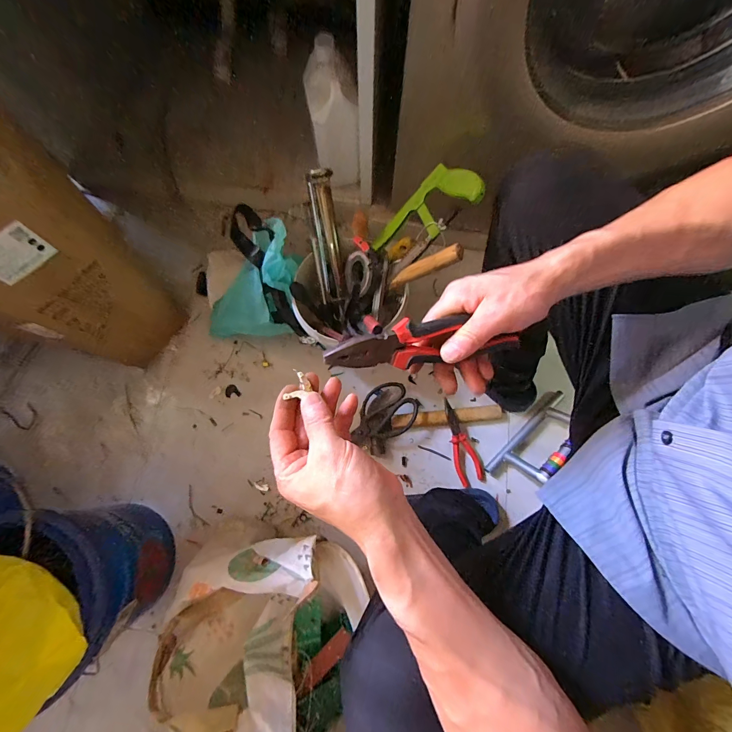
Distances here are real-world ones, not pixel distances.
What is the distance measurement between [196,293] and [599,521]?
0.87 m

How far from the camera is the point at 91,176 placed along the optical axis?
2.282 ft

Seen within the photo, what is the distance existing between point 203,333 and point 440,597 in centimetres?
76.0

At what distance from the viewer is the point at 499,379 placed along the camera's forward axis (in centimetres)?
71.8

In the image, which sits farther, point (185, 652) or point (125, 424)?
point (125, 424)

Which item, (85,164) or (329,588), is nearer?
(329,588)

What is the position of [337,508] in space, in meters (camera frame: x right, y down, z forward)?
(-0.020, 0.104, 0.246)

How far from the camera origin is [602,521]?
358 millimetres

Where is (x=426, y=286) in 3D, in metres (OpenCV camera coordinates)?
(0.151, -0.198, 0.844)

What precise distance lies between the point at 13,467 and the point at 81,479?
16.4 centimetres

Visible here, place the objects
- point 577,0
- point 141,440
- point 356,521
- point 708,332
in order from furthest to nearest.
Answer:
point 141,440
point 577,0
point 708,332
point 356,521

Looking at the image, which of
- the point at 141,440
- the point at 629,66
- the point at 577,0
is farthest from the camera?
the point at 141,440

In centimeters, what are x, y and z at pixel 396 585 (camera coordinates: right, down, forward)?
(2.2, 15.7, 24.2)

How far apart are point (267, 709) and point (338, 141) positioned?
3.037 ft

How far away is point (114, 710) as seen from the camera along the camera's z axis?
0.63 m

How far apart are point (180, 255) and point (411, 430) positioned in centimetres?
69.5

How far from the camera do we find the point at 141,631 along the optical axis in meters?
0.67

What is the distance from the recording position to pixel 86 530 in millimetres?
566

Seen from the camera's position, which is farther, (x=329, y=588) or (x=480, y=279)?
(x=329, y=588)

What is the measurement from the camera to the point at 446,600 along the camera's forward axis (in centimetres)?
24.6

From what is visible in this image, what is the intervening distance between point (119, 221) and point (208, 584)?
757 millimetres

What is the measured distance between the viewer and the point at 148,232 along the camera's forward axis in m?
0.78

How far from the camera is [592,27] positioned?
46.8cm
